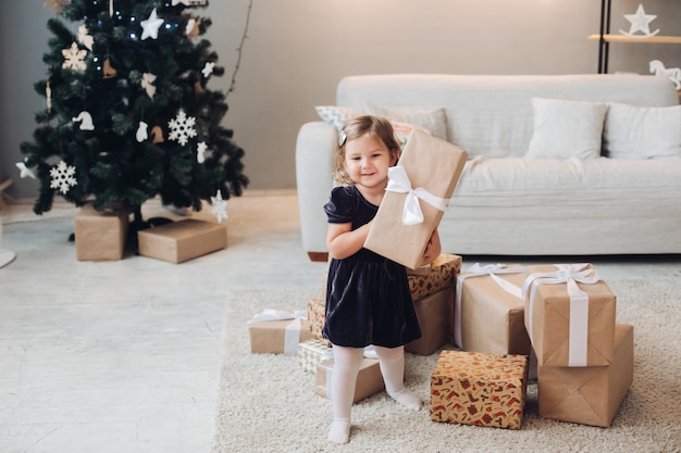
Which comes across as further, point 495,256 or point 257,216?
point 257,216

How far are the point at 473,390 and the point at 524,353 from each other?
0.35 m

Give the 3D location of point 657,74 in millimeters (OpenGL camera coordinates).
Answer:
(1774, 852, -4602)

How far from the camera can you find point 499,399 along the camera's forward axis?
200 cm

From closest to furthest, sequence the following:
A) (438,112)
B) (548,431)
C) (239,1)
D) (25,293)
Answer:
1. (548,431)
2. (25,293)
3. (438,112)
4. (239,1)

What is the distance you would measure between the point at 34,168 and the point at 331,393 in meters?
2.02

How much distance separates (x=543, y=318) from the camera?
77.0 inches

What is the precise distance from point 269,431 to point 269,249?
180 cm

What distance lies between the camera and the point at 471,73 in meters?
4.90

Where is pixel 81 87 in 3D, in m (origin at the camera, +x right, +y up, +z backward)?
(-1.09, 0.58, -3.44)

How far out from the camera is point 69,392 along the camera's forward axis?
226 centimetres

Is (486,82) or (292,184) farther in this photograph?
(292,184)

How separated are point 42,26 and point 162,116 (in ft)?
4.74

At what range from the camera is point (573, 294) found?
6.37 ft

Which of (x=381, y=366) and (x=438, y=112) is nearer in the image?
(x=381, y=366)

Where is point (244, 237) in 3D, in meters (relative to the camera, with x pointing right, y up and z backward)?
(-0.47, -0.05, -3.98)

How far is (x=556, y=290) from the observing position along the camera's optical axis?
1.99m

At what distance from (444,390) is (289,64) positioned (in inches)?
125

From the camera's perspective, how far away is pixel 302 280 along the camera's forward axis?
10.7ft

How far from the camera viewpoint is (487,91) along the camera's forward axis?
399 centimetres

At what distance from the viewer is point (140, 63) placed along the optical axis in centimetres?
355

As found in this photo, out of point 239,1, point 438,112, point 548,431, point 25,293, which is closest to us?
point 548,431

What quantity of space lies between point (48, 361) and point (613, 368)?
5.31ft
